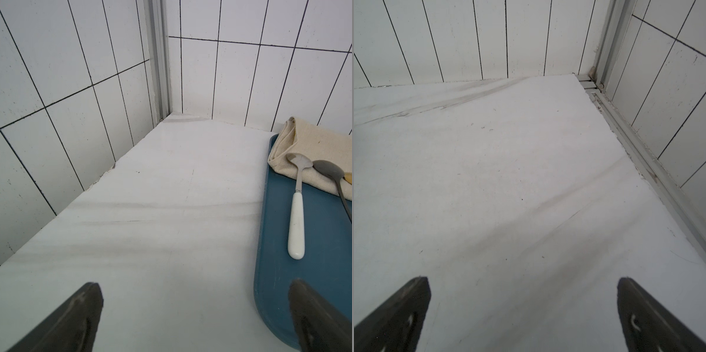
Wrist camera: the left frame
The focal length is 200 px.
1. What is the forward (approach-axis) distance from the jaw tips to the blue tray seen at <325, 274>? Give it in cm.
6.9 centimetres.
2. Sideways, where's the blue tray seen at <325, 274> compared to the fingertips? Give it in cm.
Right: 13.6 centimetres.
